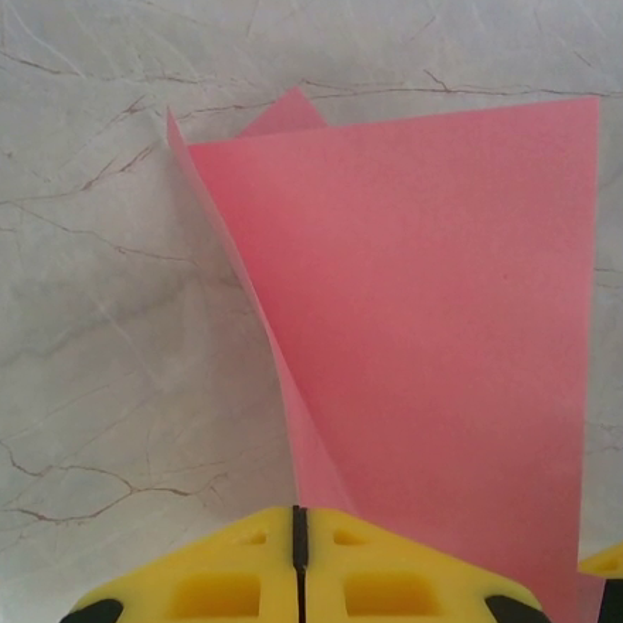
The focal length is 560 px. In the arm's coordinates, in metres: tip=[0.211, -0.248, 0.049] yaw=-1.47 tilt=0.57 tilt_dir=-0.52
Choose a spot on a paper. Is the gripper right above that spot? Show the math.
Paper: at (412, 255)
Where the gripper would land: (246, 485)
Offset right in the picture ~ 0.041 m
Offset up in the picture ~ 0.053 m
Picture right, in the arm's axes = (cos(yaw), sin(yaw)) = (cos(-1.47), sin(-1.47)) = (0.101, -0.995)
Picture up, in the arm's axes = (-sin(yaw), cos(yaw)) = (0.995, 0.101)
Move = offset right * picture right + offset up * picture up = 0.041 * (0.101, -0.995) + 0.053 * (0.995, 0.101) = (0.057, -0.035) m
Goal = tip + move = (0.211, -0.248) + (0.057, -0.035) = (0.268, -0.283) m
Length of the move = sqrt(0.057**2 + (-0.035)**2) = 0.067 m
Lined up (within 0.02 m)? 0.067 >= 0.02, so no
